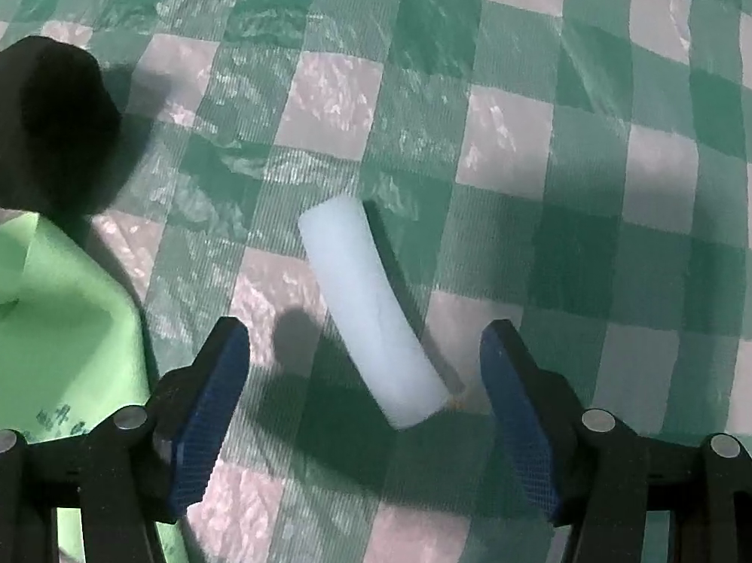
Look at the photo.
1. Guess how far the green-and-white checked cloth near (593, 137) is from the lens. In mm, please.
144 millimeters
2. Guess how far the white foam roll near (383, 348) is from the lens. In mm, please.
135 millimeters
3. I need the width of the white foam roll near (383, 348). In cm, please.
2.0 centimeters
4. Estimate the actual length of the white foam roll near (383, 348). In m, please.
0.073 meters
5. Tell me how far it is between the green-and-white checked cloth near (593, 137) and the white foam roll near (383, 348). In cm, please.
9.9 centimeters
